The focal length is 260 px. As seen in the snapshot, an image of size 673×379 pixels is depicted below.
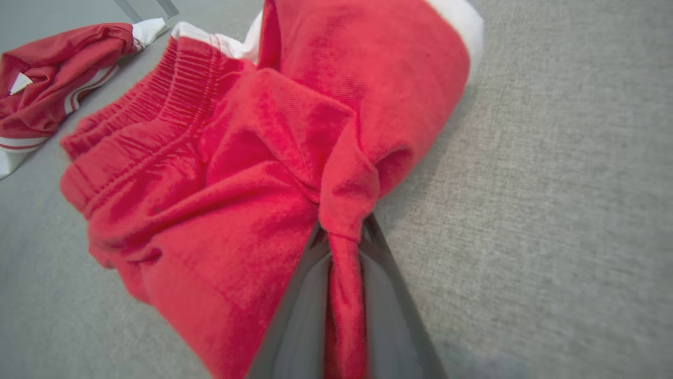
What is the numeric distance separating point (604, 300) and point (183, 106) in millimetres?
166

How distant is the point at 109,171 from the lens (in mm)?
94

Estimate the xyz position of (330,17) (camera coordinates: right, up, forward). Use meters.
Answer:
(-0.002, 0.056, 0.083)

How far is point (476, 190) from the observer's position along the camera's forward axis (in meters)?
0.098

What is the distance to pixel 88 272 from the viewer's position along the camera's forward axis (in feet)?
0.486

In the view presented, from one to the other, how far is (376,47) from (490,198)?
67 millimetres

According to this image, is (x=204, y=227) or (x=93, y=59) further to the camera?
(x=93, y=59)

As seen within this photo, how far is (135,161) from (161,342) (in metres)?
0.079

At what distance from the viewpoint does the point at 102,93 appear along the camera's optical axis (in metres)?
0.290

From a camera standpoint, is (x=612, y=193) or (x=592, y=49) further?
(x=592, y=49)

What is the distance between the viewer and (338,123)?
8.3cm

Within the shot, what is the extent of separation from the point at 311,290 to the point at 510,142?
97 millimetres

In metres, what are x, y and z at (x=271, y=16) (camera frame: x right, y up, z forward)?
(-0.027, 0.073, 0.108)

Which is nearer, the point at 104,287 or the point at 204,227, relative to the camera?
the point at 204,227

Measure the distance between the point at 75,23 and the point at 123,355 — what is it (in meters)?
0.969

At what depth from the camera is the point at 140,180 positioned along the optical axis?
96 millimetres

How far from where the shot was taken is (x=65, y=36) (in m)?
0.283

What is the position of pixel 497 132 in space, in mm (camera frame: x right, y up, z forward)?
(68, 24, 108)

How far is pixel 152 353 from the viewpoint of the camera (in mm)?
110

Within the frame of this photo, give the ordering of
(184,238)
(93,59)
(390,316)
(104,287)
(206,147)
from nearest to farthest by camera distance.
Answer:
(390,316) < (184,238) < (206,147) < (104,287) < (93,59)

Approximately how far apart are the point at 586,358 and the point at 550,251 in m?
0.030

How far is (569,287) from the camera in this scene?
0.076 metres

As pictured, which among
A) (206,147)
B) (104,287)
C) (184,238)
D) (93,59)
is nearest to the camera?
(184,238)
